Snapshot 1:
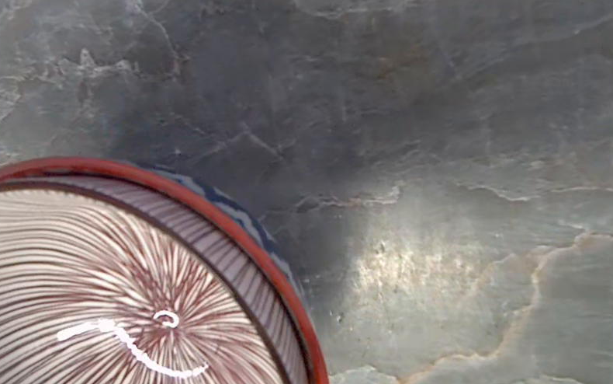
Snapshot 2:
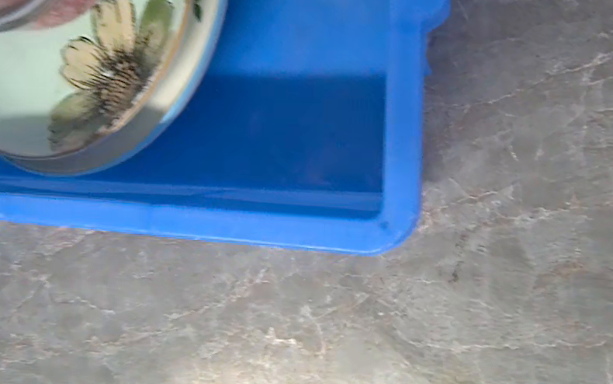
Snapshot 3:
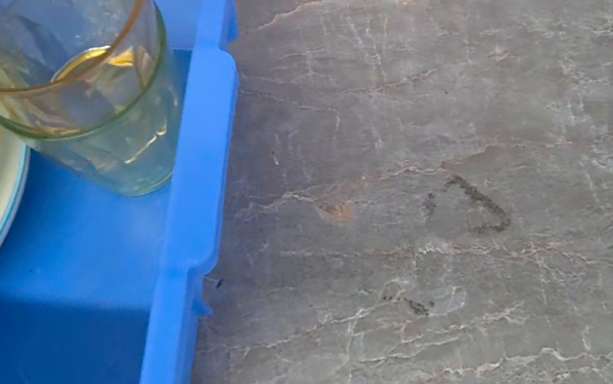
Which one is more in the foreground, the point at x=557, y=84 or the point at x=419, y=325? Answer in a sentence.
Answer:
Between the point at x=557, y=84 and the point at x=419, y=325, the one that comes first in depth is the point at x=419, y=325.
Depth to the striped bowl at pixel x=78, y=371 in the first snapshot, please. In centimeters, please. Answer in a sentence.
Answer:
The striped bowl at pixel x=78, y=371 in the first snapshot lies at roughly 16.4 cm from the camera.
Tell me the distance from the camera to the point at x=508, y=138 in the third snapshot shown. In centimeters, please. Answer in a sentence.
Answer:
The distance between the lens and the point at x=508, y=138 in the third snapshot shown is 32.0 cm.
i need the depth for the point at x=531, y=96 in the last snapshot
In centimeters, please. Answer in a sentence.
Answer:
Along the camera's viewing axis, the point at x=531, y=96 in the last snapshot is 33.0 cm out.
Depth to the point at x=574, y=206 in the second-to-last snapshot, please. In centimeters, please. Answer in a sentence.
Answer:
In camera coordinates, the point at x=574, y=206 in the second-to-last snapshot has a depth of 25.3 cm.
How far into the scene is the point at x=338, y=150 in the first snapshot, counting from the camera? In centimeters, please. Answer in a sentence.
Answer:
The distance between the camera and the point at x=338, y=150 in the first snapshot comes out to 16.8 cm.
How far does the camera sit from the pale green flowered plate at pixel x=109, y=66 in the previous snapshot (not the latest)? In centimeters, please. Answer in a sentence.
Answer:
The estimated depth of the pale green flowered plate at pixel x=109, y=66 in the previous snapshot (not the latest) from the camera is 28.8 cm.
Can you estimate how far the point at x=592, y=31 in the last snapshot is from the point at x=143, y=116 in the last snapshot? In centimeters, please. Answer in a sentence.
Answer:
The distance of the point at x=143, y=116 in the last snapshot from the point at x=592, y=31 in the last snapshot is about 29.4 cm.
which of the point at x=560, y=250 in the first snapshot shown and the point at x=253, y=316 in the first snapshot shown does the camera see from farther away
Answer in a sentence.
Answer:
Of the pair the point at x=560, y=250 in the first snapshot shown and the point at x=253, y=316 in the first snapshot shown, the one farther out is the point at x=560, y=250 in the first snapshot shown.
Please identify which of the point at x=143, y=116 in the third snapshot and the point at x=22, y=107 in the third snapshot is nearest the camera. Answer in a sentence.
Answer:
For the point at x=143, y=116 in the third snapshot versus the point at x=22, y=107 in the third snapshot, closer to the camera is the point at x=22, y=107 in the third snapshot.
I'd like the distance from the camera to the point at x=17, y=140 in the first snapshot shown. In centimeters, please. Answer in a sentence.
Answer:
The camera depth at the point at x=17, y=140 in the first snapshot shown is 18.8 cm.
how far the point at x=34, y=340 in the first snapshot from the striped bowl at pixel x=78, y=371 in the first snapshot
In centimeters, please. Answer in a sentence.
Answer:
Measured in 3D, the distance from the point at x=34, y=340 in the first snapshot to the striped bowl at pixel x=78, y=371 in the first snapshot is 1.7 cm.
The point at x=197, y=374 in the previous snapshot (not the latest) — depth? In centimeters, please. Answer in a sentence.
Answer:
Measured from the camera, the point at x=197, y=374 in the previous snapshot (not the latest) is 32.3 cm away.
